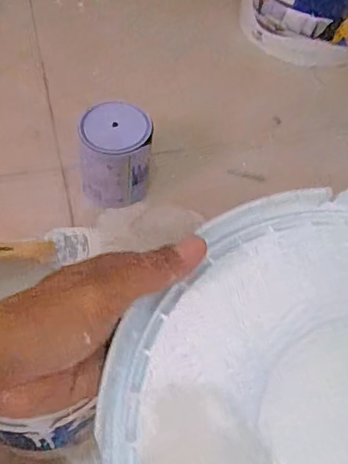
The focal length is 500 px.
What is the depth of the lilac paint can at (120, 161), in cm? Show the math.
Edges: (115, 101), (115, 208)
Physical size ≈ 15.5 cm
Size in the image = 208 − 101 = 107 px
Distance from the camera = focal length × physical size ÷ size in the image = 500 × 15.5 ÷ 107 = 72.4 cm
